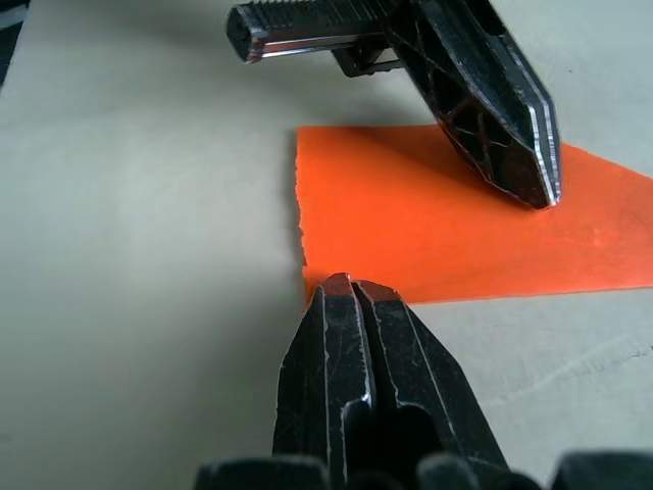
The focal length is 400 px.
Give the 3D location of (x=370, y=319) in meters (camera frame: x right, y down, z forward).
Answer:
(0.008, 0.014, 0.074)

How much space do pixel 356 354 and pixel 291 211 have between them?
66mm

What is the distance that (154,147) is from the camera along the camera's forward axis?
137 millimetres

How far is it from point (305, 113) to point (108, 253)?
8.0cm

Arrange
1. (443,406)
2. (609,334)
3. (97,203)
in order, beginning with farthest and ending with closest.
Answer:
1. (97,203)
2. (609,334)
3. (443,406)

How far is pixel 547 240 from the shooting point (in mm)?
118

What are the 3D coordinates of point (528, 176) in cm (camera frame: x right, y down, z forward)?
(5.6, -1.9, 11.2)

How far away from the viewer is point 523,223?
0.398ft

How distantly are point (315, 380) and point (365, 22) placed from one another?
0.360ft

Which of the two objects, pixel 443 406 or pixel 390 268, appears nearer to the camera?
pixel 443 406

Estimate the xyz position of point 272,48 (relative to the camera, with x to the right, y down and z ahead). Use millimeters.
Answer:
(-16, -57, 115)

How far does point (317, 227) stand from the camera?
11.7 cm

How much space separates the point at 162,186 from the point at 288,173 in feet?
0.134

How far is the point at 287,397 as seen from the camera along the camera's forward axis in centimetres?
6.2

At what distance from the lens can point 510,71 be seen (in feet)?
0.354

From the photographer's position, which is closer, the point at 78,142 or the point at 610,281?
the point at 610,281

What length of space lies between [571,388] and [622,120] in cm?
10.8

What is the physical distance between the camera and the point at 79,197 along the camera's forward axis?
0.126m

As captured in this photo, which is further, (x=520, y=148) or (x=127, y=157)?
(x=127, y=157)

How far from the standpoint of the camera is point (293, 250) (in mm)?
116

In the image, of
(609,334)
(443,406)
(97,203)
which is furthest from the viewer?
(97,203)

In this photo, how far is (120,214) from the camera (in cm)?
12.3

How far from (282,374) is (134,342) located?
0.054 meters
